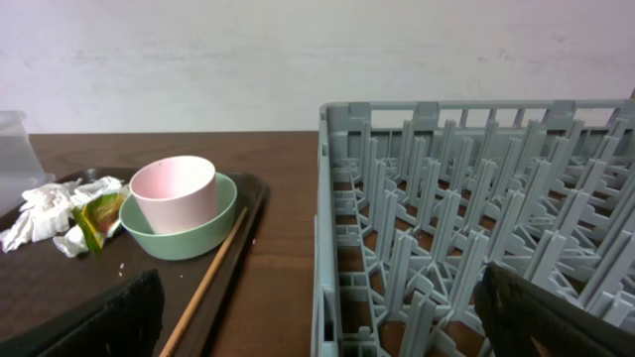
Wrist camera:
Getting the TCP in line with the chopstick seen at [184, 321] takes 10.6 cm left and 14.2 cm down.
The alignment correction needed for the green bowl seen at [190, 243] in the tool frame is 11.7 cm left and 11.1 cm down.
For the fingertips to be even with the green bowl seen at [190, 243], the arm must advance 17.6 cm.
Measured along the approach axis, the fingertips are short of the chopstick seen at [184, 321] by 11.4 cm.
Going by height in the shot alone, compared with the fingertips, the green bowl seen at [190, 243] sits higher.
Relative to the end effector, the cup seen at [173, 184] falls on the left.
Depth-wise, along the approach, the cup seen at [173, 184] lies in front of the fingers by 21.9 cm.
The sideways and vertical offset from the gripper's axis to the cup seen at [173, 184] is 14.4 cm left and 7.0 cm down.
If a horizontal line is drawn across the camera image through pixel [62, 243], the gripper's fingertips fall below it.
